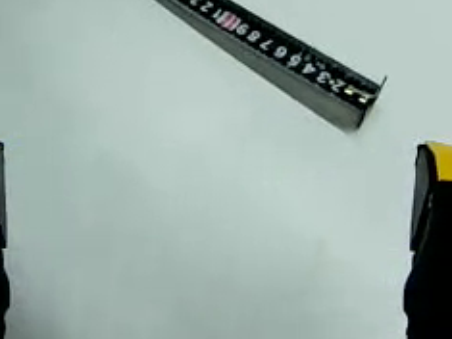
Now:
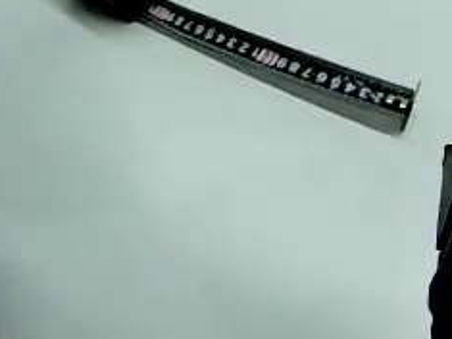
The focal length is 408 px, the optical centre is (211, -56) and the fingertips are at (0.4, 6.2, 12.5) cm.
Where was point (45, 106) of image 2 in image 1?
[0, 40]
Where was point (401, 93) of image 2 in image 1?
[363, 86]
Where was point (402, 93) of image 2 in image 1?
[365, 85]
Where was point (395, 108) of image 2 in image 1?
[352, 101]
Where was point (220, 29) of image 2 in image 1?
out of view
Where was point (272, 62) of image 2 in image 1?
[232, 27]
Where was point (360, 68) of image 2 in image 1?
[324, 50]
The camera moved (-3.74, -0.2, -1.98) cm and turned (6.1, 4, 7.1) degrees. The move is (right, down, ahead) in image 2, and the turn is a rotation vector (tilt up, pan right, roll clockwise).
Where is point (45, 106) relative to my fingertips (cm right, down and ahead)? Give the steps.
Same point in image 1: (0, 40)
Lens distortion: too large to triangulate
Depth ≈ 25.1 cm
Right of the camera ≈ -11.5 cm
Down from the camera ≈ 11.3 cm
From the fingertips = (right, down, depth) − fingertips = (-11.5, 11.3, 25.1) − (0.4, 6.2, 12.5) = (-11.9, 5.1, 12.6) cm
Between the fingers? no
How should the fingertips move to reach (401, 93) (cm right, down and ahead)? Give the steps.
Same point in image 1: (363, 86)
Lens distortion: too large to triangulate
Depth ≈ 21.9 cm
Right of the camera ≈ 11.6 cm
Down from the camera ≈ 9.1 cm
From the fingertips = (right, down, depth) − fingertips = (11.6, 9.1, 21.9) − (0.4, 6.2, 12.5) = (11.2, 2.9, 9.4) cm
Between the fingers? no
